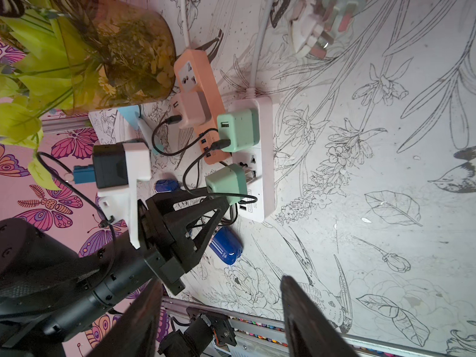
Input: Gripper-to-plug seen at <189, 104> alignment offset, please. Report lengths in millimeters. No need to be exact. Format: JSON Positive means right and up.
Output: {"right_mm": -44, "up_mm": 47}
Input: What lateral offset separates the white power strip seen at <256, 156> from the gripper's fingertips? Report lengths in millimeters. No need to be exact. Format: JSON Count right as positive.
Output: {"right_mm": 44}
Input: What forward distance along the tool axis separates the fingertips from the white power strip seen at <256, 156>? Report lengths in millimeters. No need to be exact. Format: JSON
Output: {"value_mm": 179}
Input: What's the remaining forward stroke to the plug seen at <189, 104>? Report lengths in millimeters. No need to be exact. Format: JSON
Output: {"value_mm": 214}
